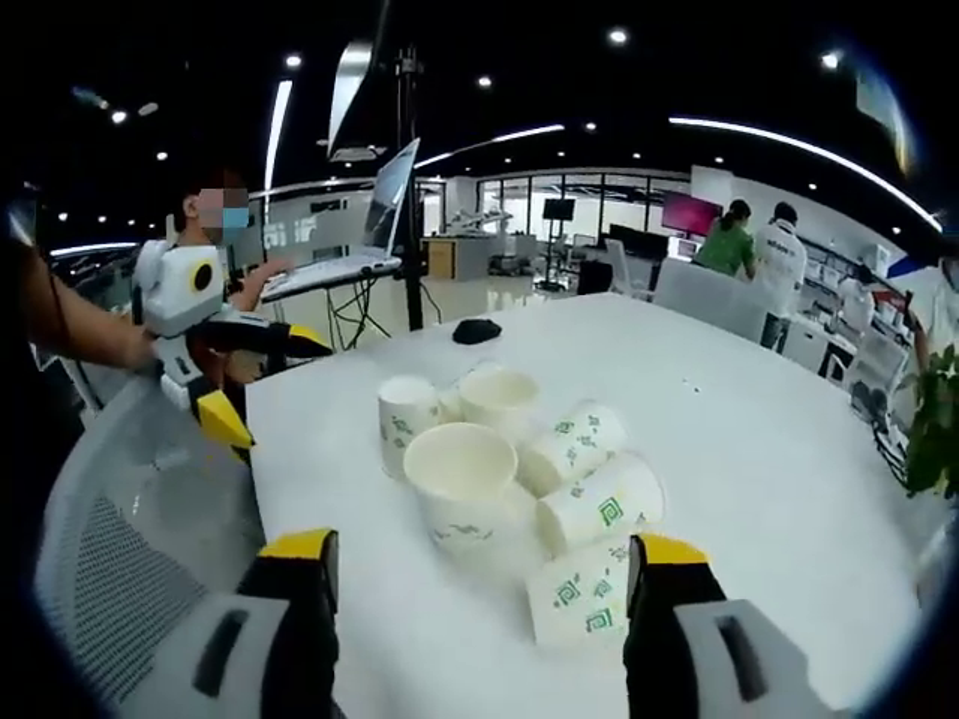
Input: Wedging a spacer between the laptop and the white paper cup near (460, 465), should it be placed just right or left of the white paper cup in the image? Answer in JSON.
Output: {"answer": "left"}
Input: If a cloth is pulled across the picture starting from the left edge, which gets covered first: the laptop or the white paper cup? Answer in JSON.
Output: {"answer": "the laptop"}
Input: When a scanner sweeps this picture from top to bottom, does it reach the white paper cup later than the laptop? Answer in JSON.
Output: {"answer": "yes"}
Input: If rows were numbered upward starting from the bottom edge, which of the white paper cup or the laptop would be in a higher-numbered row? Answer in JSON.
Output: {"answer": "the laptop"}
